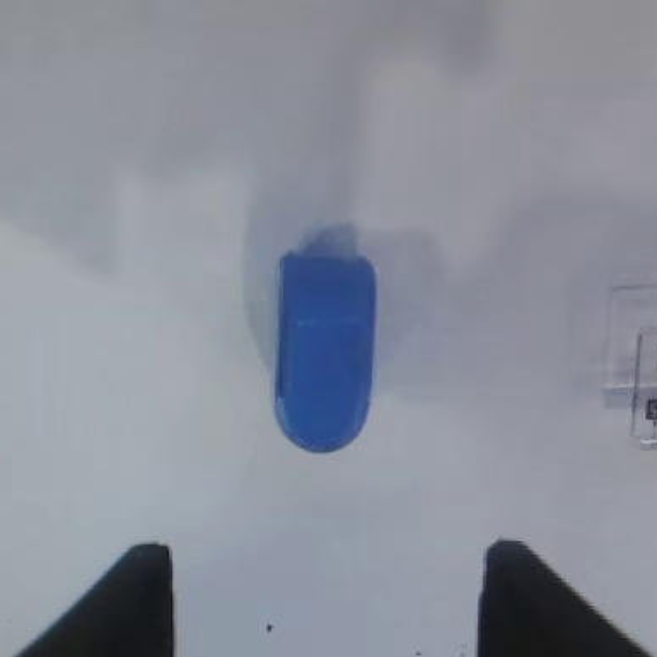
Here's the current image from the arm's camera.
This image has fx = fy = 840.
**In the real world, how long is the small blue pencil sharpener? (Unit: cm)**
3.9

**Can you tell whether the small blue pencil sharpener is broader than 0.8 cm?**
yep

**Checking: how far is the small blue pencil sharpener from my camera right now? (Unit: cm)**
16.4

